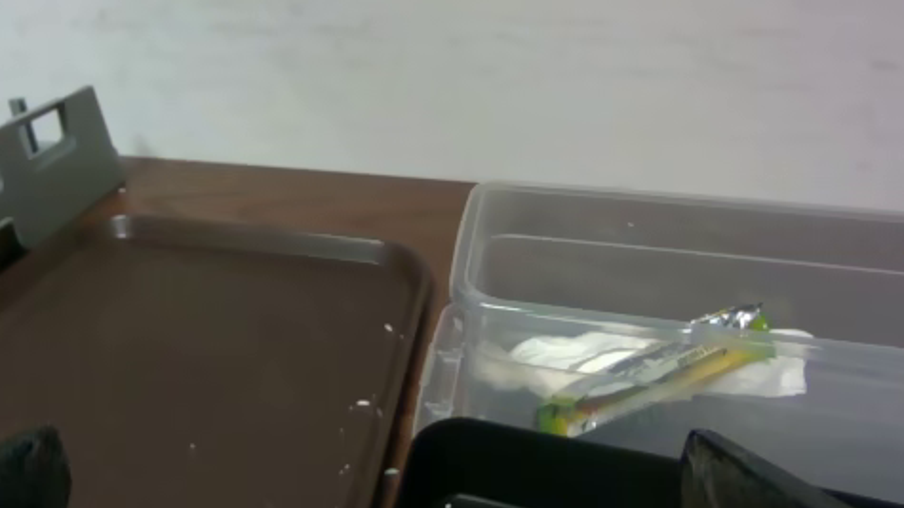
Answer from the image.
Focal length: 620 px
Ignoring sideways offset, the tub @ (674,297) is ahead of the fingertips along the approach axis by 0.25 meters.
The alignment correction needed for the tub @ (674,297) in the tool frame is 0.18 meters right and 0.10 meters down.
